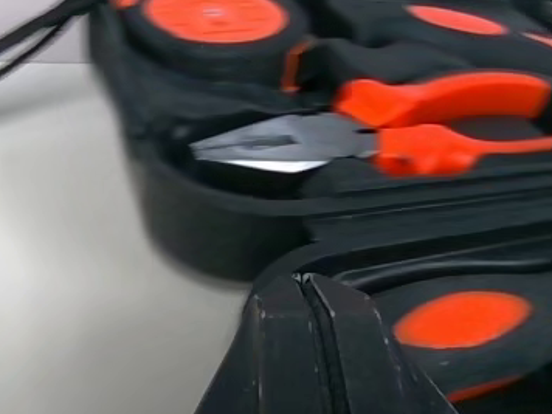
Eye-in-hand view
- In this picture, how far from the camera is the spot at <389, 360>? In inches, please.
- Roughly 2.7 inches
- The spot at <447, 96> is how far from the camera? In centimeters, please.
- Roughly 18.2 centimeters
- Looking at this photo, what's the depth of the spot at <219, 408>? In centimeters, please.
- Roughly 6.4 centimeters
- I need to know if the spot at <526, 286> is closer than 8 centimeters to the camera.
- No
